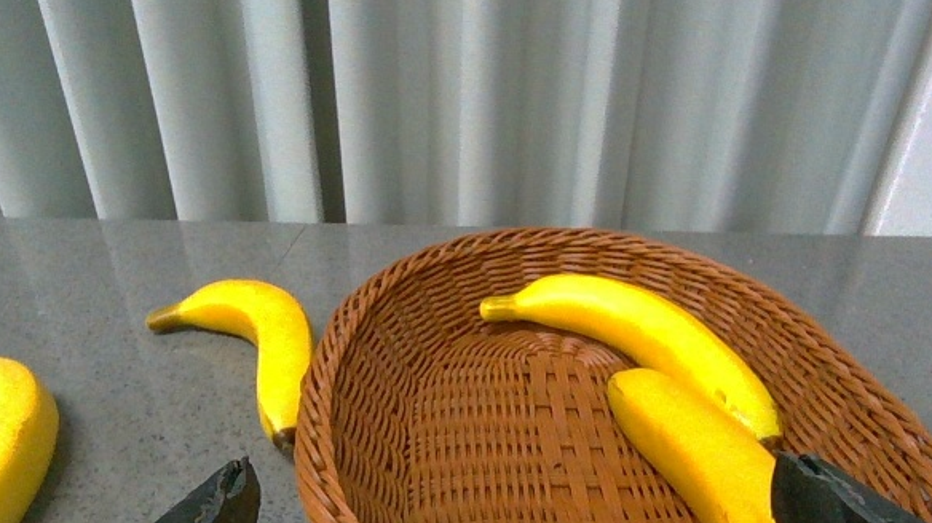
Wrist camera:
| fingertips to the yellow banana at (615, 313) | 30.7 centimetres. |
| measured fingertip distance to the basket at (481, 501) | 20.3 centimetres. |
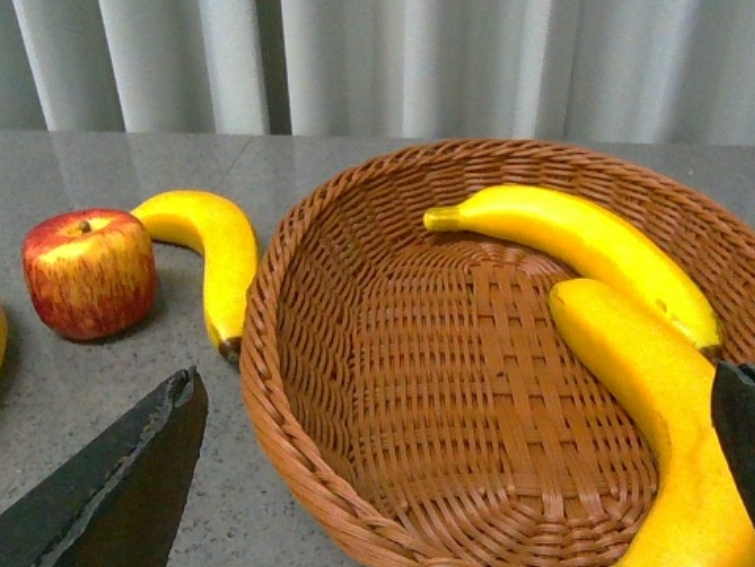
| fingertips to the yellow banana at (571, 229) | 30.1 centimetres. |
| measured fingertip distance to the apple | 28.7 centimetres. |
